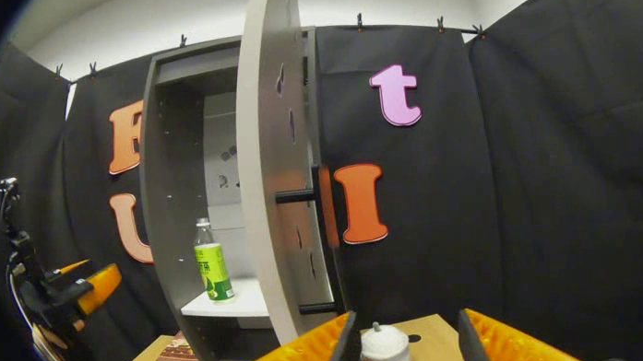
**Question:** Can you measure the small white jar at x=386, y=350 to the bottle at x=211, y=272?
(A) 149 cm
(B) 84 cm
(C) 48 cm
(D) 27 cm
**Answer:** (C)

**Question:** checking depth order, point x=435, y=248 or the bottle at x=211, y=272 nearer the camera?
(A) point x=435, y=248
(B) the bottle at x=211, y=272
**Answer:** (B)

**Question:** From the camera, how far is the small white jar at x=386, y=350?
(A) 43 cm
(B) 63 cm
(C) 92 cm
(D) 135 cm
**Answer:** (B)

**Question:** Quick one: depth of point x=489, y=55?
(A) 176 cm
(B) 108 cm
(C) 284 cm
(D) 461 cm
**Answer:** (B)

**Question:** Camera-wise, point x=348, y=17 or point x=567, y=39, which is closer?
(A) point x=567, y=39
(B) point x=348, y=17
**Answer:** (A)

